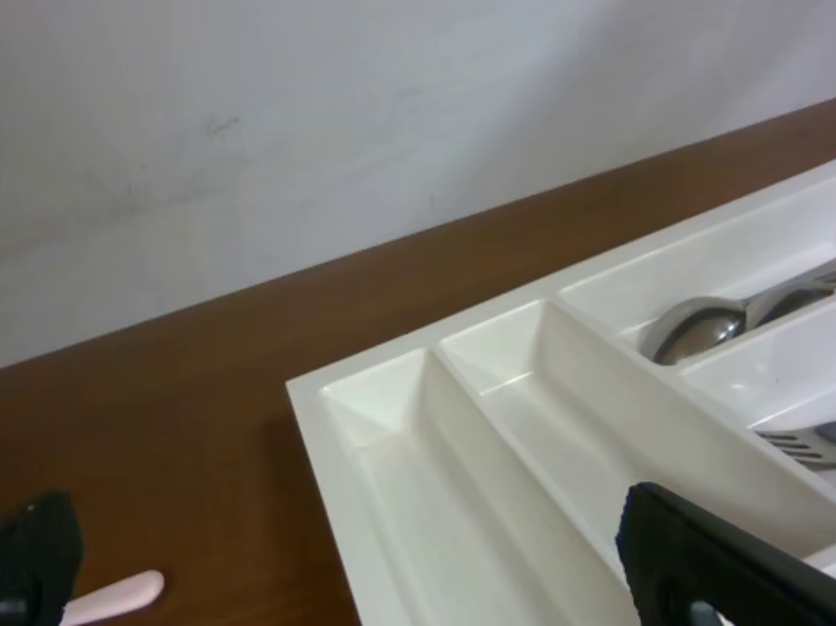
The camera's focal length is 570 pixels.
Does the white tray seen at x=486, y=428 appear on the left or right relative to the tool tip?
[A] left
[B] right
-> B
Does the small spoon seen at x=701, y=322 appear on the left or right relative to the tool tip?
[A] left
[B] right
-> B
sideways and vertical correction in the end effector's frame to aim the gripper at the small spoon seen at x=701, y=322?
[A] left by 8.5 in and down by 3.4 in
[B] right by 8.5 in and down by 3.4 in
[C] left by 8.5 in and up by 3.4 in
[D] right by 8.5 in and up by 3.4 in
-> B
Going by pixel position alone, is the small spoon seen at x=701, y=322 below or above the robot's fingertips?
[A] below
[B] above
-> B
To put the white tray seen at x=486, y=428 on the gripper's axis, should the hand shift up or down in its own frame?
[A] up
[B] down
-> B
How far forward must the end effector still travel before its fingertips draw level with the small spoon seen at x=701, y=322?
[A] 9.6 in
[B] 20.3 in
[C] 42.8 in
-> A
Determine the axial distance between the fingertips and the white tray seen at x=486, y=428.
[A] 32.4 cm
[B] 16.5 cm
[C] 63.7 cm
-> B
